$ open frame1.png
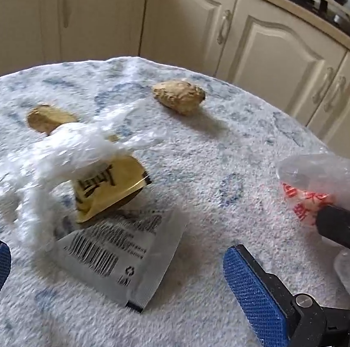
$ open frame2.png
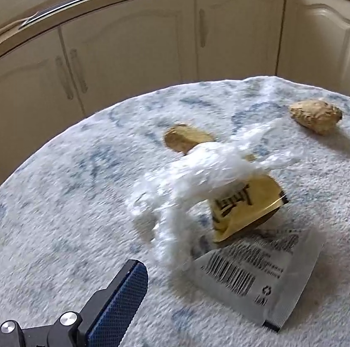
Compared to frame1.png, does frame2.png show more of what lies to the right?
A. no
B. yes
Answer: A.
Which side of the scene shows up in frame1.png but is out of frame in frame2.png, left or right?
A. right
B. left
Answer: A.
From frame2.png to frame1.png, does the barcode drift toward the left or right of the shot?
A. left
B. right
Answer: A.
